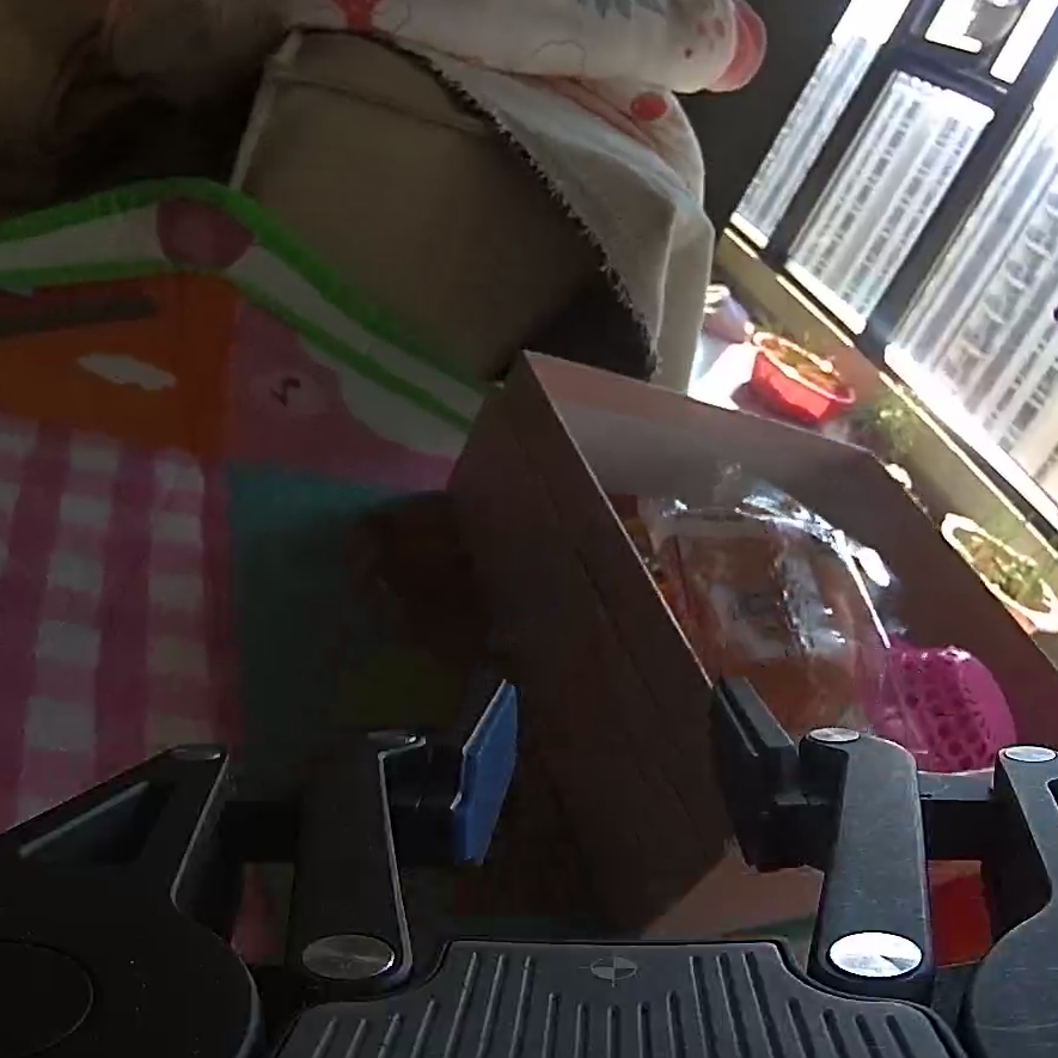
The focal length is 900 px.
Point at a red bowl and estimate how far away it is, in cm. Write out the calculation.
Pixel: (789, 390)
Edge pixels: (756, 360), (845, 408)
Apparent size = √((845 - 756)² + (408 - 360)²) = 101 px
Actual size ≈ 28.7 cm
Distance from the camera = focal length × actual size / apparent size = 900 × 28.7 / 101 = 255.7 cm
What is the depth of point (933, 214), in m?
2.646
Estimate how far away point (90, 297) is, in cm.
32.4
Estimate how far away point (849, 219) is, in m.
3.052
